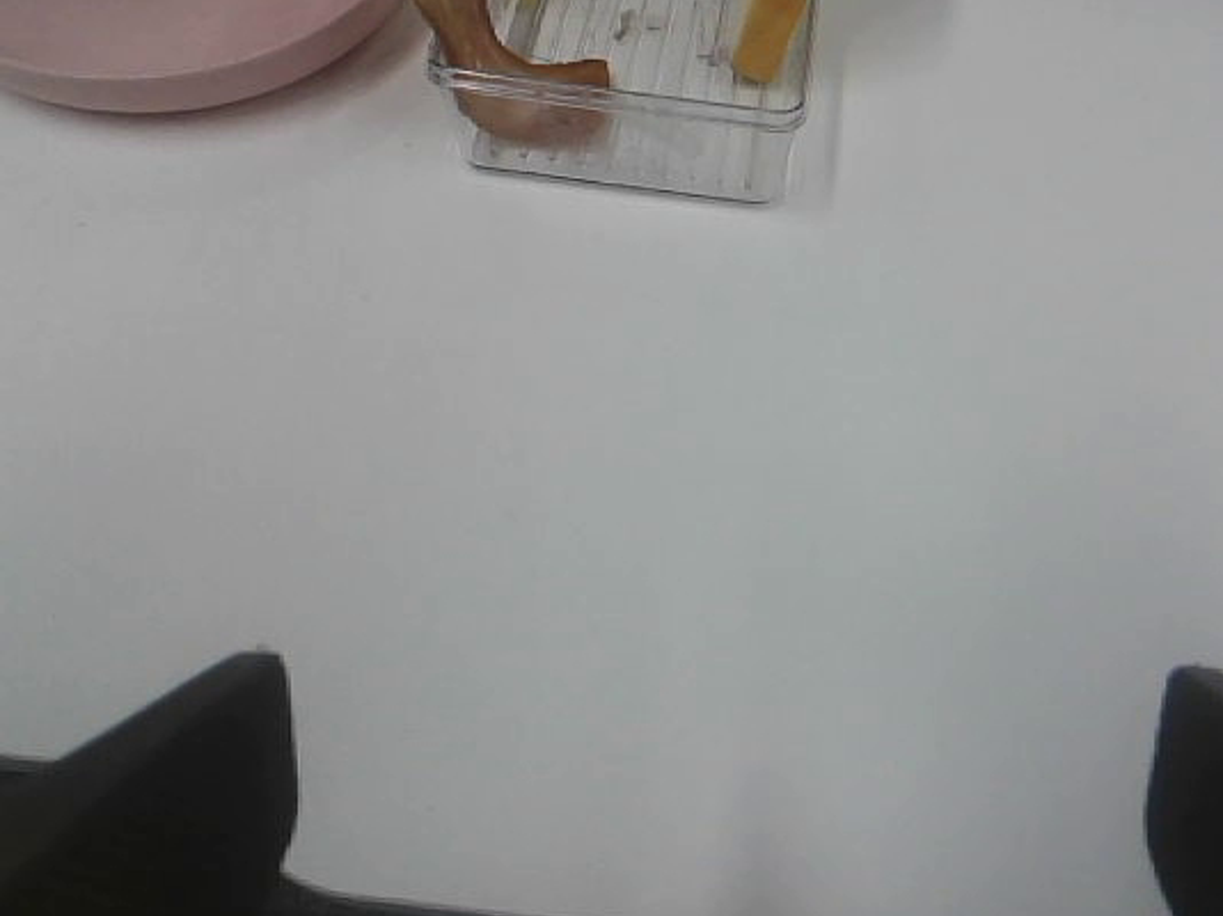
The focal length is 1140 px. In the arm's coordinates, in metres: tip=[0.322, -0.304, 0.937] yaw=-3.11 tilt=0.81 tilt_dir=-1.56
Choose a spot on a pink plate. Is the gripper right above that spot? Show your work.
Pink plate: pixel (115, 21)
Where the gripper would land: (697, 891)
Error right in the picture ≈ -0.228 m
Error up in the picture ≈ 0.317 m
Picture right, in the arm's axes = (cos(yaw), sin(yaw)) = (cos(-3.11), sin(-3.11)) = (-1.000, -0.032)
Picture up, in the arm's axes = (-sin(yaw), cos(yaw)) = (0.032, -1.000)
Move = error right × picture right + error up × picture up = -0.228 × (-1.000, -0.032) + 0.317 × (0.032, -1.000) = (0.238, -0.310) m
New position = tip + move = (0.322, -0.304) + (0.238, -0.310) = (0.560, -0.614) m
Length of the move = √(0.238² + (-0.310)²) = 0.391 m
Lined up (within 0.02 m)? 0.391 ≥ 0.02, so no
